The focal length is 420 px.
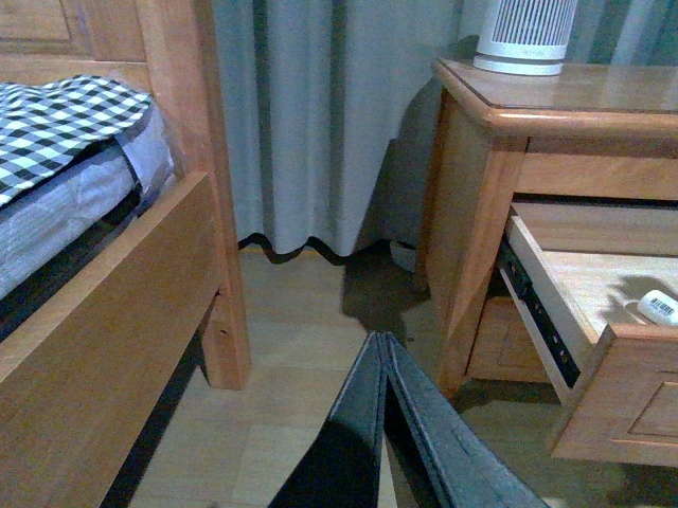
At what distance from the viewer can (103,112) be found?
38.6 cm

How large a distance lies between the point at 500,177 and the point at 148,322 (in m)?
0.378

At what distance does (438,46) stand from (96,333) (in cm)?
76.9

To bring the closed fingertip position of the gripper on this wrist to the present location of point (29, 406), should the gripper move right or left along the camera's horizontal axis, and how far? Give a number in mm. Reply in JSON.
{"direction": "left", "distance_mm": 189}

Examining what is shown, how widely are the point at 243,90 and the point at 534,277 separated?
0.680 meters

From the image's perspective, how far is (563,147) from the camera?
1.417ft

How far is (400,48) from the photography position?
2.662 ft

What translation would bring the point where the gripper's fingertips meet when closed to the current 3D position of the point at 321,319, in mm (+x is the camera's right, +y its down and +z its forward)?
(-45, 102, 786)

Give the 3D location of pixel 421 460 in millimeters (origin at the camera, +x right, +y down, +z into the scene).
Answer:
(13, 32, 67)

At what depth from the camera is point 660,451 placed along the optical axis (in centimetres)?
30.1

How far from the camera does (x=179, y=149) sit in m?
0.493

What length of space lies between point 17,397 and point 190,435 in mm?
456

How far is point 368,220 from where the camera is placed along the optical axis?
1019mm

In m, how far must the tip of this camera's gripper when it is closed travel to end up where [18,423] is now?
0.244

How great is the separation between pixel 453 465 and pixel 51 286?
1.116ft

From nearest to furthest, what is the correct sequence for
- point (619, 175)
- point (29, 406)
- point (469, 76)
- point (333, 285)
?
point (29, 406) → point (619, 175) → point (469, 76) → point (333, 285)

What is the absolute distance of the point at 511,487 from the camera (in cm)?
5.9

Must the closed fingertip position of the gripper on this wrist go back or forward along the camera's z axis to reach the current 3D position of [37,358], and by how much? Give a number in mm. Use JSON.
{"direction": "forward", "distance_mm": 145}

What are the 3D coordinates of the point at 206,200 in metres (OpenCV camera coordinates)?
(-0.160, -0.072, 0.509)

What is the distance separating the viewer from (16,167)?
287 mm

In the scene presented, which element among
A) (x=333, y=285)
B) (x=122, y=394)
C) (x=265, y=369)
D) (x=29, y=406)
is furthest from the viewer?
(x=333, y=285)

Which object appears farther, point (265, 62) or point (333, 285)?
point (333, 285)

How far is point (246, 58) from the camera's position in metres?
0.816

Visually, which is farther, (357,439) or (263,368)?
(263,368)

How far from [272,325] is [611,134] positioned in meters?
0.660

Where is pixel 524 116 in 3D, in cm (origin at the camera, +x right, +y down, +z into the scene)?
(18.1, -14.0, 40.9)

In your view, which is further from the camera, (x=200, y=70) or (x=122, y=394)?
(x=200, y=70)
